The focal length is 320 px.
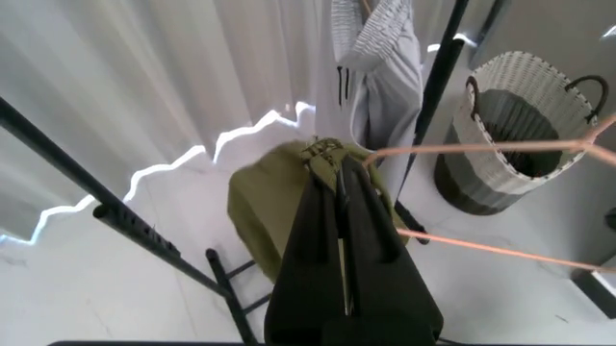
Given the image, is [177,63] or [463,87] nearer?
[177,63]

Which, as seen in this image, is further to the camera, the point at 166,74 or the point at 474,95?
the point at 166,74

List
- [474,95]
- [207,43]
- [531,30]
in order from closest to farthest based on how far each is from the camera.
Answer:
[474,95] < [207,43] < [531,30]

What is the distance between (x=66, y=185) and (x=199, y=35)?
810mm

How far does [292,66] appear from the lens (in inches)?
52.99

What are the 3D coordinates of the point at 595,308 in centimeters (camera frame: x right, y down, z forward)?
(96.7, 44.7, 104.1)

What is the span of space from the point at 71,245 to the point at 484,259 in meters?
1.616

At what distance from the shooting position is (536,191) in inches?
50.29

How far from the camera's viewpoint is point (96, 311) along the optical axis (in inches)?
44.31

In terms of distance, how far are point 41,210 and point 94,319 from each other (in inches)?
20.89

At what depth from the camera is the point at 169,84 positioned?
1134 millimetres

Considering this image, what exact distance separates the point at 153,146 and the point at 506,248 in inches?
57.42

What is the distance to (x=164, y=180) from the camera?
55.39 inches

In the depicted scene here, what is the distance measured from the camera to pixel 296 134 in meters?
1.493

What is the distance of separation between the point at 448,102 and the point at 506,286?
872 millimetres

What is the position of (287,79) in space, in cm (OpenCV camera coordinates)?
(-8.4, -42.9, 139.2)

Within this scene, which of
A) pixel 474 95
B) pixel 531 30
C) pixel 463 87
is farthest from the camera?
pixel 463 87

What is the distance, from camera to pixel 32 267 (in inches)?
48.01

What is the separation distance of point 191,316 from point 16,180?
2.633ft

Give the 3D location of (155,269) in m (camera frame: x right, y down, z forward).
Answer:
(-0.578, 0.362, 1.196)

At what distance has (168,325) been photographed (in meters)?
1.090

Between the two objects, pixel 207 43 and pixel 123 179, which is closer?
pixel 207 43

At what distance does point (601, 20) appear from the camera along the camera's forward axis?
1123mm
